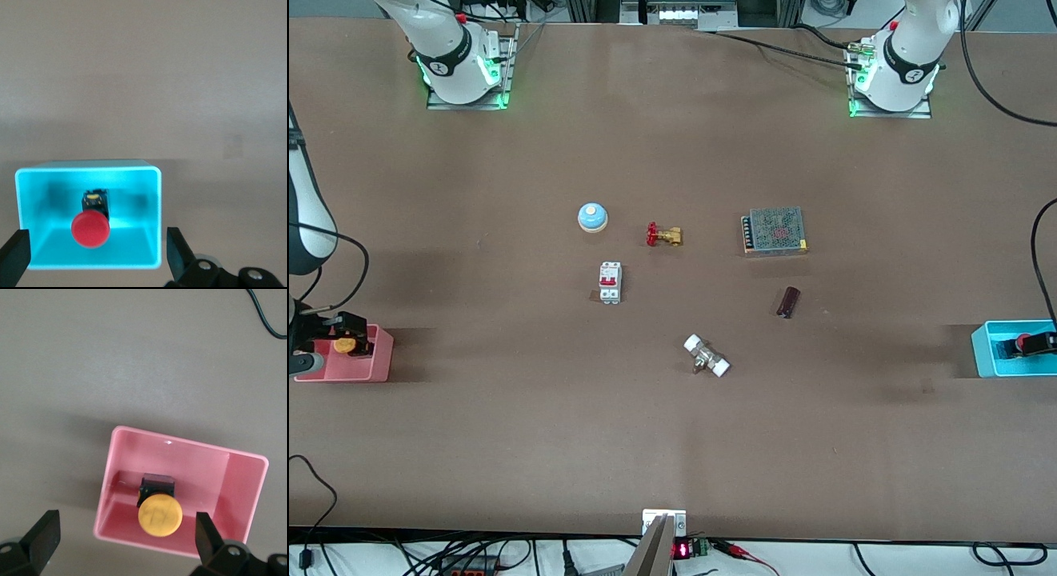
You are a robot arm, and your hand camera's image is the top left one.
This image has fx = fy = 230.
hand lateral shift for the red button seen at (90,227) (centimetres):
left by 1.3
axial distance tip to the red button seen at (90,227) (centimetres):
5.8
the cyan tray seen at (151,215) L-R distance from jaws (centimetres):
right by 5.3
the cyan tray seen at (151,215) distance from lens (centimetres):
26.5
